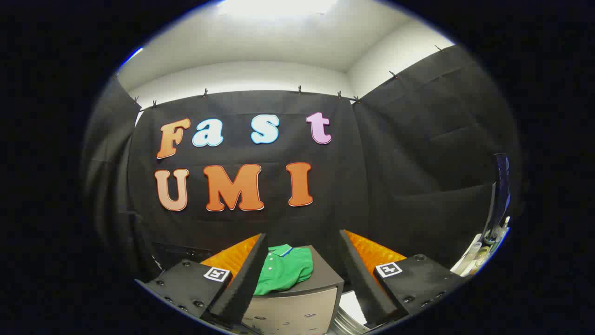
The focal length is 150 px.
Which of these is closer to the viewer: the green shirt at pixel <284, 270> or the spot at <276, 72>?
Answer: green shirt at pixel <284, 270>
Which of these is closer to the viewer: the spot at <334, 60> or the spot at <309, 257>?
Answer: spot at <309, 257>
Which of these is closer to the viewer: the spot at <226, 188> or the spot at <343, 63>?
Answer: spot at <226, 188>
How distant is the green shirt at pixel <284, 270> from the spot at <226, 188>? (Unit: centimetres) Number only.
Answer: 71.5
